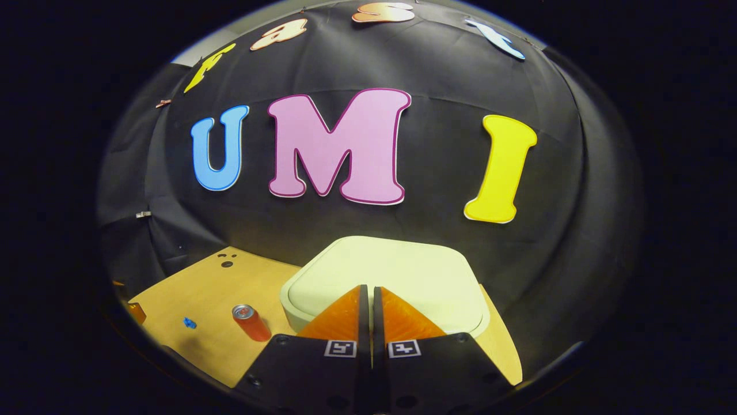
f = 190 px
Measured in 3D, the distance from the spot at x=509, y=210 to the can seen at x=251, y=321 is 64.3 centimeters.
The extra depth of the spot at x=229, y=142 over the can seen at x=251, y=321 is 14.5 centimeters.
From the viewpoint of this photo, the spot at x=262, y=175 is 43.7 centimeters away.
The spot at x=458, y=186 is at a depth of 37.2 centimeters.
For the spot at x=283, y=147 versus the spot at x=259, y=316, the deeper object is the spot at x=283, y=147.
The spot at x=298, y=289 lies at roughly 16.5 centimeters from the camera.
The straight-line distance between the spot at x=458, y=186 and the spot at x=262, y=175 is 49.3 centimeters.
